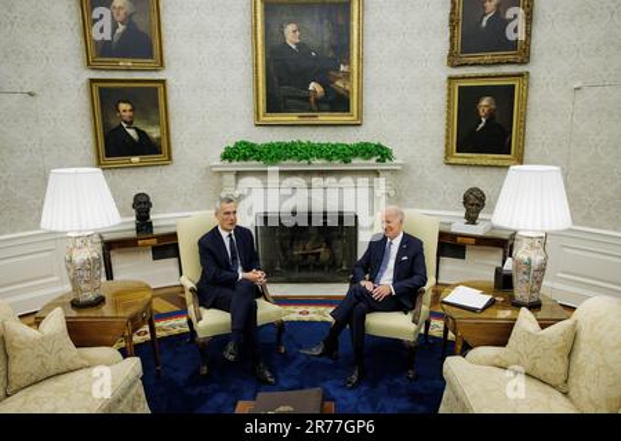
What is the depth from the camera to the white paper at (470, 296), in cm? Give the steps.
Edge pixels: (448, 293), (491, 304)
Real span across the view ≈ 33.7 cm
Span in pixels = √((491 - 448)² + (304 - 293)²) = 44 px
Focal length ≈ 470 px
Depth = focal length × real span / span in pixels = 470 × 33.7 / 44 = 360.0 cm
